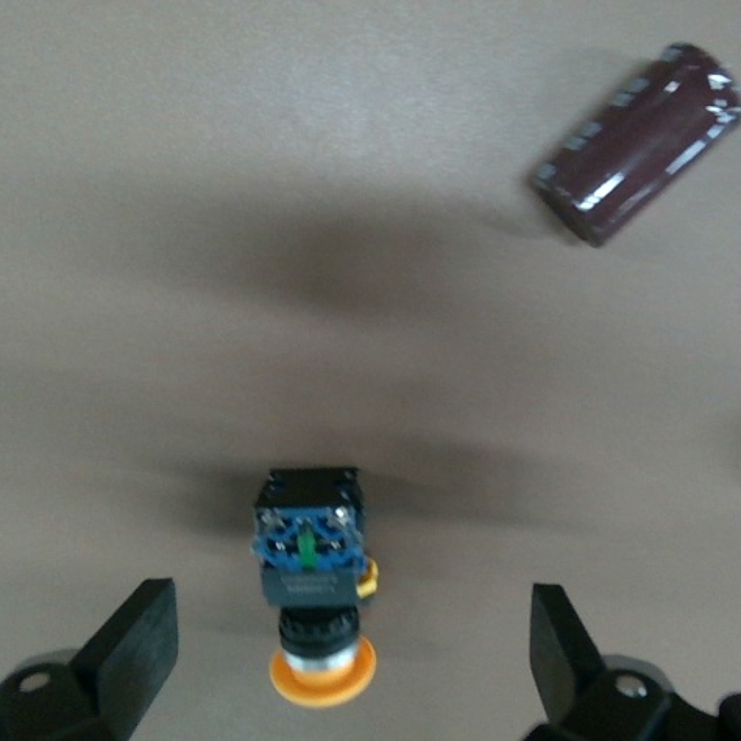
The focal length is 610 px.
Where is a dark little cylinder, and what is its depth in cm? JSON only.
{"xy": [680, 105], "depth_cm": 16.0}
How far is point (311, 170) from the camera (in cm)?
18.8
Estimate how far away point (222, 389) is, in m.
0.21
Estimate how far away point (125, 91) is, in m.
0.18
